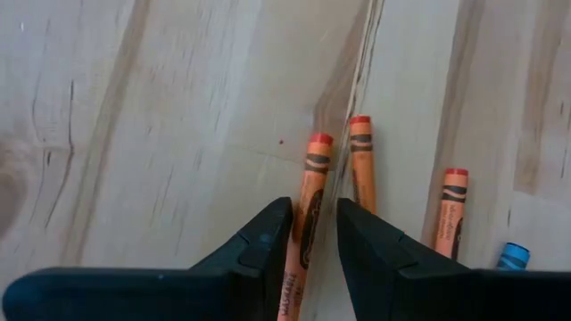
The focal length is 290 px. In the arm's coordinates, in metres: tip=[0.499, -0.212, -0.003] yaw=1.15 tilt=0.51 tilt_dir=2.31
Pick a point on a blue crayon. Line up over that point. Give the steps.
Blue crayon: at (512, 257)
Going straight down, the gripper lands at: (314, 213)
Error right in the picture ≈ 0.090 m
Error up in the picture ≈ -0.020 m
Picture right, in the arm's axes = (cos(yaw), sin(yaw)) = (cos(1.15), sin(1.15)) = (0.408, 0.913)
Picture up, in the arm's axes = (-sin(yaw), cos(yaw)) = (-0.913, 0.408)
Move = error right × picture right + error up × picture up = 0.090 × (0.408, 0.913) + (-0.020) × (-0.913, 0.408) = (0.055, 0.074) m
Goal = tip + move = (0.499, -0.212) + (0.055, 0.074) = (0.554, -0.138) m
Length of the move = √(0.055² + 0.074²) = 0.092 m
Lined up to begin with (within 0.02 m)? 0.092 ≥ 0.02, so no
